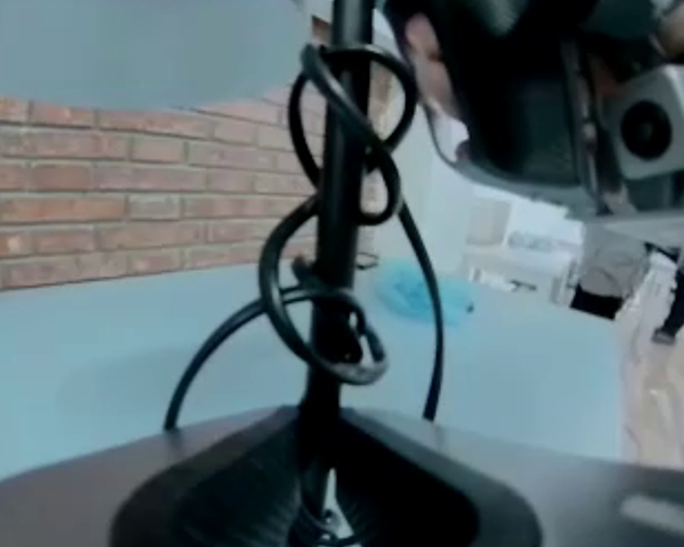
distance from camera to point x=140, y=344, in centimeters? Return JSON. Answer: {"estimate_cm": 40.2}
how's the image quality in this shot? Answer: a bit blurry and washed out
Relative to the camera, is point x=448, y=184 farther off than the spot located at x=337, y=244? Return JSON. Answer: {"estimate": true}
Give me the depth of point x=527, y=362. I need it in centimeters. Return JSON. Answer: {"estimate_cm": 50.6}
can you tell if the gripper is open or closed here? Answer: no, you can't clearly make out the gripper's fingers, so it's hard to say.
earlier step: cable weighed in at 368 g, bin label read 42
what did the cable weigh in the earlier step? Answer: the cable weighed 368 g.
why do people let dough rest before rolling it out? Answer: resting relaxes the gluten so the dough stretches without springing back.
Where along the depth axis is point x=527, y=428, counting from the camera, in centimeters? Return JSON. Answer: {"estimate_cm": 34.7}
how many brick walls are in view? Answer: just one
